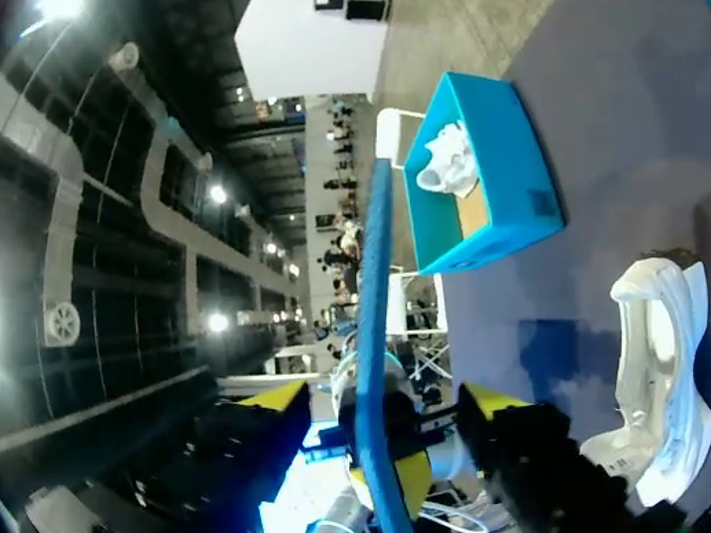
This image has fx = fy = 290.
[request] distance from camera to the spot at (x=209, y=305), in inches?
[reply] Close to 246.6 in.
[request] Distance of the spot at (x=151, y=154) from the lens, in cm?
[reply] The spot at (x=151, y=154) sits about 428.8 cm away.
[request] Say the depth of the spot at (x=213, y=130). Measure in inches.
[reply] Depth: 254.4 in.
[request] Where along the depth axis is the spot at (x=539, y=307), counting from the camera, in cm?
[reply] 43.3 cm, roughly.
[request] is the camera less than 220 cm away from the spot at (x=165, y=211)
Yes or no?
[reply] No.
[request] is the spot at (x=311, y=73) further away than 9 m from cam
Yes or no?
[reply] No.
